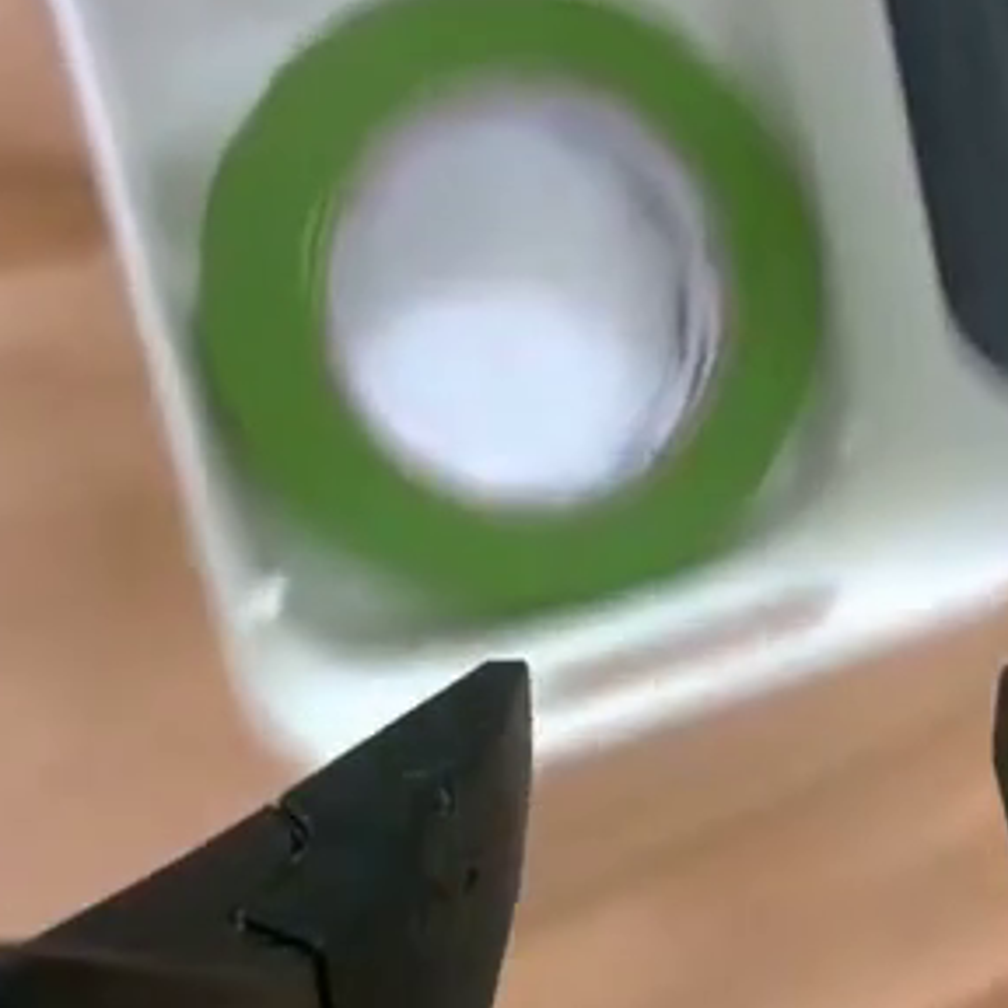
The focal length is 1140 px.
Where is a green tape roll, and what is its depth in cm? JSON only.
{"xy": [456, 36], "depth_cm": 20.9}
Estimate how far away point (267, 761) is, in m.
0.233
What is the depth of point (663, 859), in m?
0.266
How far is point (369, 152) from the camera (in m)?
0.208
